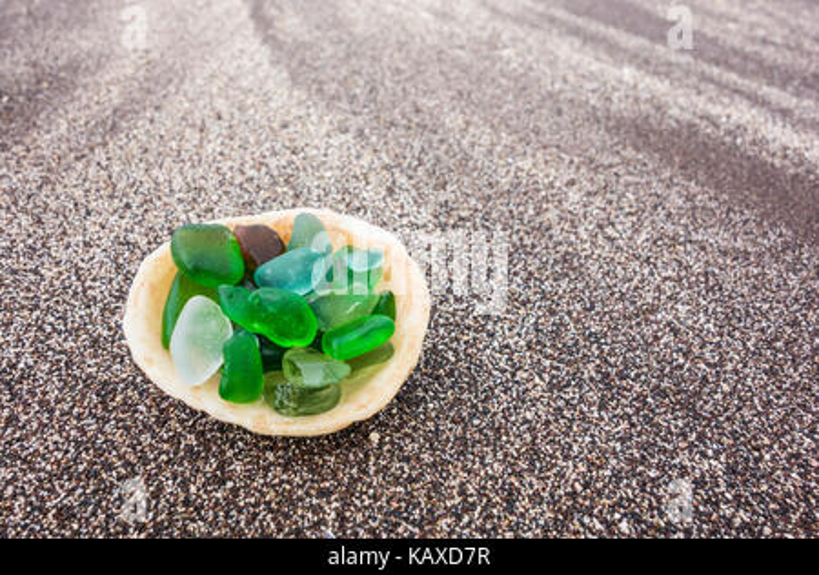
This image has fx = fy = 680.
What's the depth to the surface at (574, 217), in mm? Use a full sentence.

The surface at (574, 217) appears at a camera distance of 297 mm.

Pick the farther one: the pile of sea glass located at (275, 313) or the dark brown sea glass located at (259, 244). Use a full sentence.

Between the pile of sea glass located at (275, 313) and the dark brown sea glass located at (259, 244), the one lying at greater depth is the dark brown sea glass.

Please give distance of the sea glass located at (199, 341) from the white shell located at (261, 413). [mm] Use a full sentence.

The estimated distance from the white shell located at (261, 413) to the sea glass located at (199, 341) is 26 mm.

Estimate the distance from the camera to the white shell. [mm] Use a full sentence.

The camera's distance to the white shell comes out to 182 mm.

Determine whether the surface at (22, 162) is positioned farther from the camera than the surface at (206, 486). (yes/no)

Yes.

